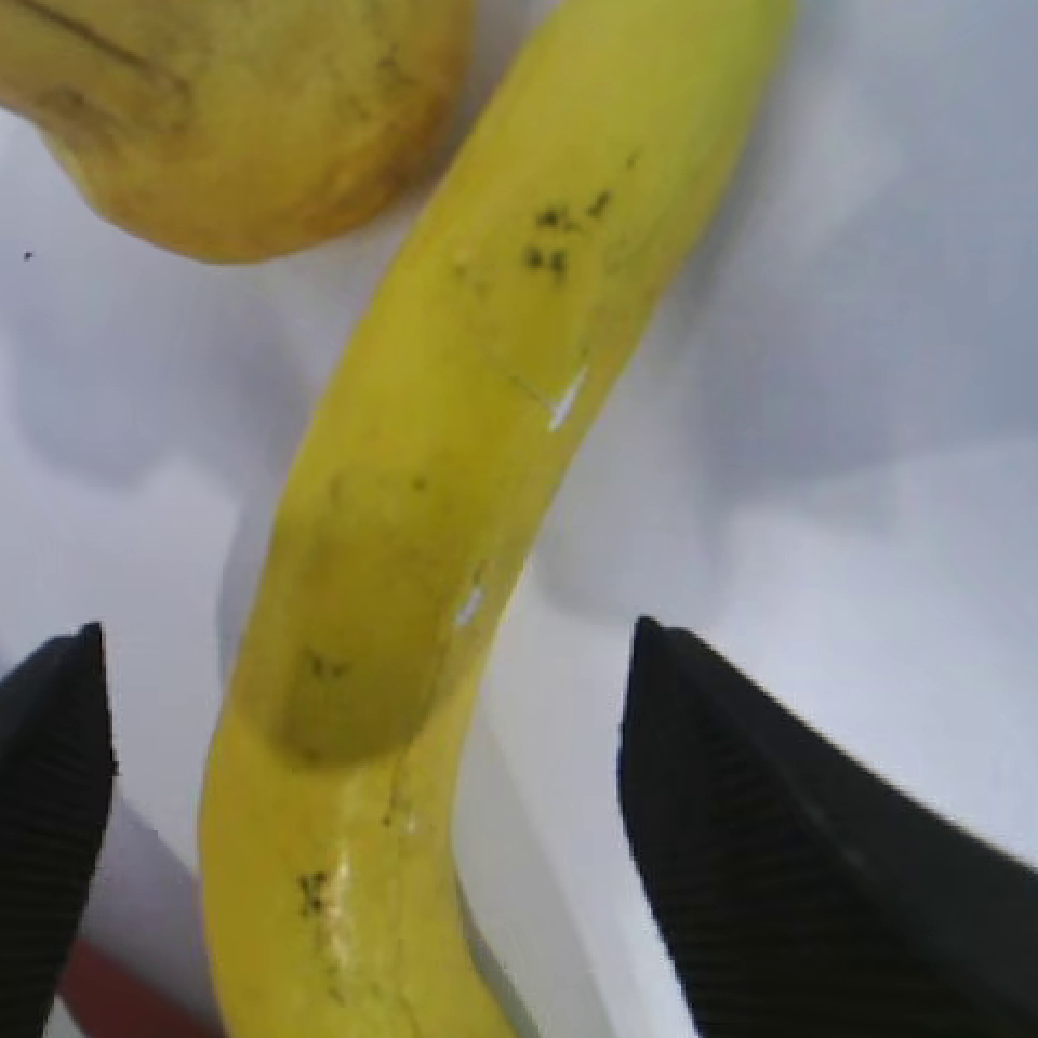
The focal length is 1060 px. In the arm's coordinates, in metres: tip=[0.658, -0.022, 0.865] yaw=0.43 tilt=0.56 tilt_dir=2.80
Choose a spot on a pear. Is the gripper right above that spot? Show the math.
Pear: pixel (195, 107)
Where the gripper would land: (412, 669)
Gap right in the image ≈ -0.024 m
Gap up in the image ≈ 0.070 m
Image right, in the arm's axes = (cos(yaw), sin(yaw)) = (cos(0.43), sin(0.43)) = (0.909, 0.417)
Image up, in the arm's axes = (-sin(yaw), cos(yaw)) = (-0.417, 0.909)
Move = gap right * image right + gap up * image up = -0.024 * (0.909, 0.417) + 0.070 * (-0.417, 0.909) = (-0.051, 0.054) m
Goal = tip + move = (0.658, -0.022) + (-0.051, 0.054) = (0.607, 0.032) m
Length of the move = sqrt((-0.051)^2 + 0.054^2) = 0.074 m
Lined up (within 0.02 m)? 0.074 >= 0.02, so no
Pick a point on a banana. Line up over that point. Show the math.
Banana: pixel (474, 496)
Where the gripper would land: (412, 669)
Gap right in the image ≈ 0.008 m
Gap up in the image ≈ 0.023 m
Image right, in the arm's axes = (cos(yaw), sin(yaw)) = (cos(0.43), sin(0.43)) = (0.909, 0.417)
Image up, in the arm's axes = (-sin(yaw), cos(yaw)) = (-0.417, 0.909)
Move = gap right * image right + gap up * image up = 0.008 * (0.909, 0.417) + 0.023 * (-0.417, 0.909) = (-0.002, 0.024) m
Goal = tip + move = (0.658, -0.022) + (-0.002, 0.024) = (0.656, 0.002) m
Length of the move = sqrt((-0.002)^2 + 0.024^2) = 0.024 m
Lined up to begin with (within 0.02 m)? 0.024 >= 0.02, so no
